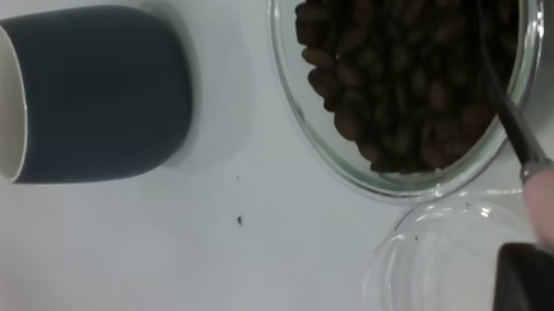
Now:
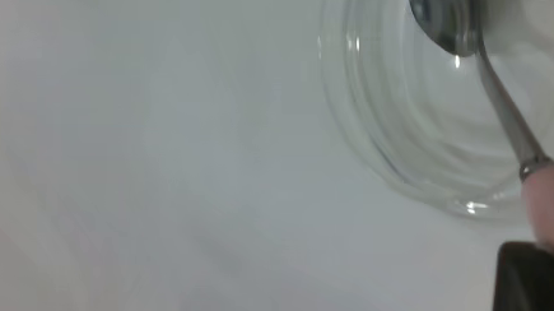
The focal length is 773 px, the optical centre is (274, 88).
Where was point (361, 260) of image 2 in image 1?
out of view
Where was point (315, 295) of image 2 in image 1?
out of view
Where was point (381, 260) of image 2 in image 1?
out of view
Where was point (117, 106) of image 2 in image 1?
out of view
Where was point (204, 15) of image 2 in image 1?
[273, 252]
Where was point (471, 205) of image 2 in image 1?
out of view
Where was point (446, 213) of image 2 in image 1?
out of view
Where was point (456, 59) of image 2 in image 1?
out of view
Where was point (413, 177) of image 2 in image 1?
out of view
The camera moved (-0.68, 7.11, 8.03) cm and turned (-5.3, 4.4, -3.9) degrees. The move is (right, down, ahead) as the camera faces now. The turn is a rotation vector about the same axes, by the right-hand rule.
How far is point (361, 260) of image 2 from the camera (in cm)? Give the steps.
In image 1: out of view, so can't triangulate
Depth ≈ 24.6 cm
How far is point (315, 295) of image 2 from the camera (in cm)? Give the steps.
In image 1: out of view, so can't triangulate
Depth ≈ 26.5 cm
